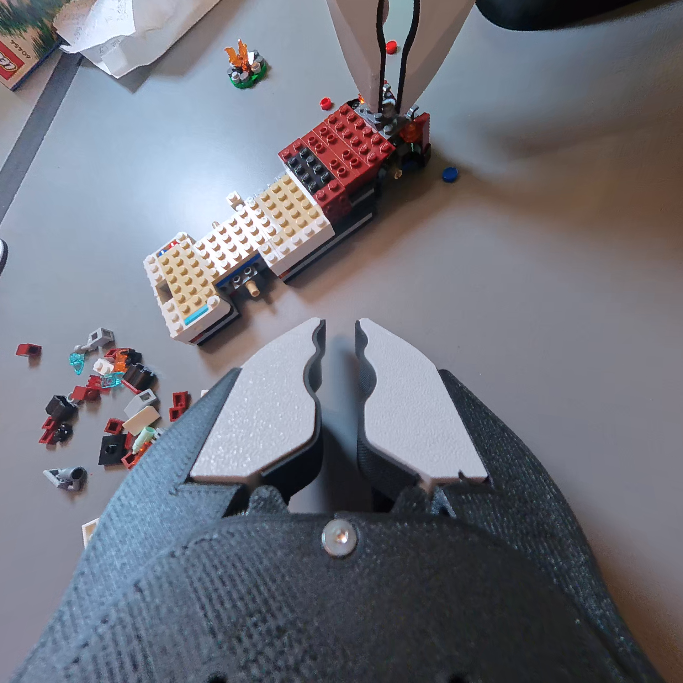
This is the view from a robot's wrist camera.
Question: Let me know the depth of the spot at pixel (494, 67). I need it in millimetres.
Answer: Depth: 175mm.

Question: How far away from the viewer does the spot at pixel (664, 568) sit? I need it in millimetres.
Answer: Estimated at 98mm.

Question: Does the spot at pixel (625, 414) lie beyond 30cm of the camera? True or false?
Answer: False.

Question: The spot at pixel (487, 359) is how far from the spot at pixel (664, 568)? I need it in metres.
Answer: About 0.089m.

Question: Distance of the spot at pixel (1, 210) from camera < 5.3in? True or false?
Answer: False.

